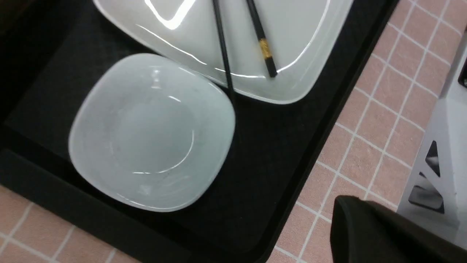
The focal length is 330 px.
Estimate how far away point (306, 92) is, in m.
0.335
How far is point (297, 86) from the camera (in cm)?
34.2
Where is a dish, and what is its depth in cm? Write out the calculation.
Position in the image: (151, 133)
Edges: (86, 98), (219, 170)
Size in the image = sqrt((219 - 86)**2 + (170 - 98)**2) = 151 px
Real size ~ 12.8 cm
Depth = focal length * real size / size in the image = 330 * 12.8 / 151 = 28.0 cm
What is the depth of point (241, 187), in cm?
32.3
